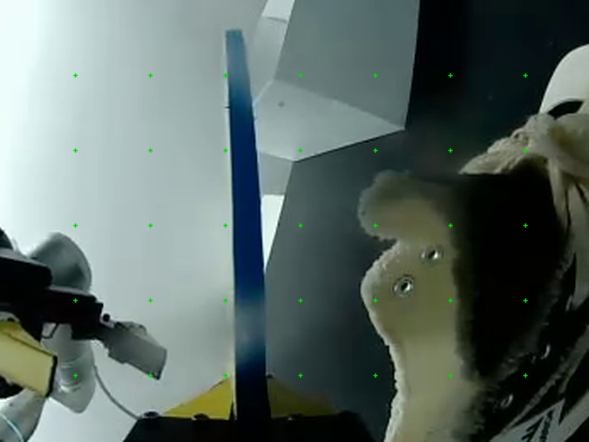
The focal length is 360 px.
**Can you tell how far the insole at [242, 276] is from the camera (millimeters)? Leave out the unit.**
92

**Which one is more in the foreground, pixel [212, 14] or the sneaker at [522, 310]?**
sneaker at [522, 310]

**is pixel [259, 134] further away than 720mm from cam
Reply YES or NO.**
NO

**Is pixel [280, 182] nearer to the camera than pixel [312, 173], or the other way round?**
pixel [312, 173]

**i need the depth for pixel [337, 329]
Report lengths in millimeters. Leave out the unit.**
375

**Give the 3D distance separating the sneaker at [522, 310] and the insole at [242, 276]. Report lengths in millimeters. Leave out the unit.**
77

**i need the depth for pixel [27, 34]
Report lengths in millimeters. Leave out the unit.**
1129

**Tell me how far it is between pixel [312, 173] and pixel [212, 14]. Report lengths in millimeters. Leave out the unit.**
1240

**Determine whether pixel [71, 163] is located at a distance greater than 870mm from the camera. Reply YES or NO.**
YES

